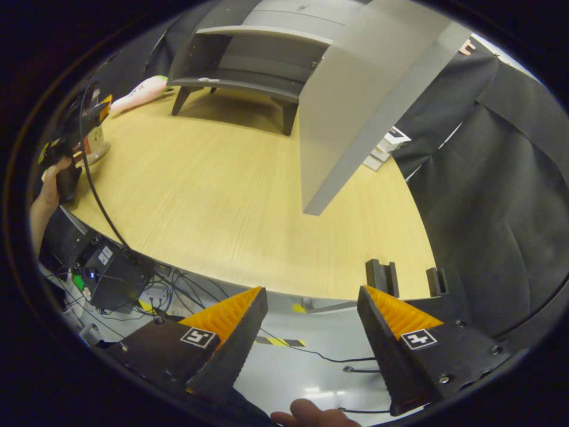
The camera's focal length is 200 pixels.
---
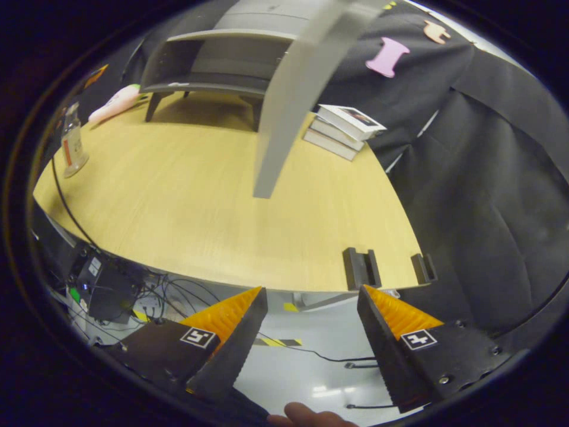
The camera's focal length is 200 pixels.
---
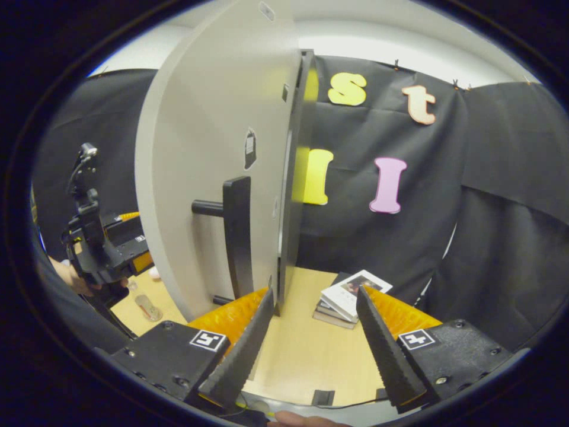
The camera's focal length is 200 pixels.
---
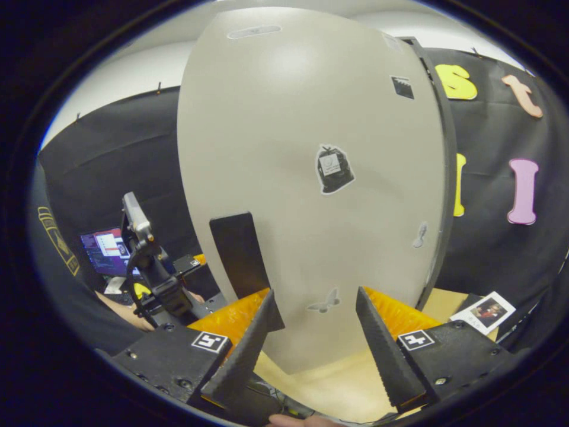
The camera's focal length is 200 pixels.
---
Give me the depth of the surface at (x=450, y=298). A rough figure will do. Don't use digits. forty-five centimetres
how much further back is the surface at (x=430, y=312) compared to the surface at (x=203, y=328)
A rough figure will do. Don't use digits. thirty-five centimetres
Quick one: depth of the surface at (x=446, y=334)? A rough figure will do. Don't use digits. four centimetres
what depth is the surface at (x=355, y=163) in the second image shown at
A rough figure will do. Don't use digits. forty-nine centimetres
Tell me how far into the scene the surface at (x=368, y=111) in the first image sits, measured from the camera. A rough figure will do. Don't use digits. eight centimetres
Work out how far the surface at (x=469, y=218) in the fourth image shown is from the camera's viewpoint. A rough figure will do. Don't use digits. forty-seven centimetres
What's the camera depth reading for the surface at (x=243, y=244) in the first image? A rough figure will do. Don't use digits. twenty-four centimetres
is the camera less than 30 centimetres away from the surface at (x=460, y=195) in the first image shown no
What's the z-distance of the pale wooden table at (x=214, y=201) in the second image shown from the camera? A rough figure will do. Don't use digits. twenty-seven centimetres
